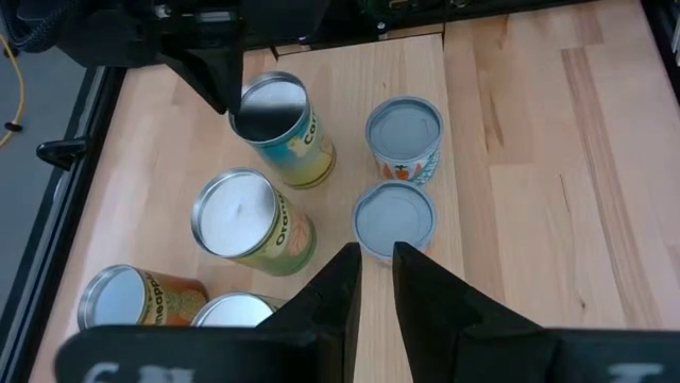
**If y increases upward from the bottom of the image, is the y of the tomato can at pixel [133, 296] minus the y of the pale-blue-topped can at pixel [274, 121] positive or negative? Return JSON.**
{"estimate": "negative"}

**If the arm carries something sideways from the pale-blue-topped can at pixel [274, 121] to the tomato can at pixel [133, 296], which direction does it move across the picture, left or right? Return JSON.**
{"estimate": "left"}

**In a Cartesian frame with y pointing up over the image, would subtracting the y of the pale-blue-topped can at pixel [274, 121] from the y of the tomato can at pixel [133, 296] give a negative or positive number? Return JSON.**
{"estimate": "negative"}

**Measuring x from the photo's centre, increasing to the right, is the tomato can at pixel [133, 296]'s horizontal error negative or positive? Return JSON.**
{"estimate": "negative"}

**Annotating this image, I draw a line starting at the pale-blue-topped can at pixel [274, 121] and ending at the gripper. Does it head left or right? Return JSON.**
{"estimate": "right"}

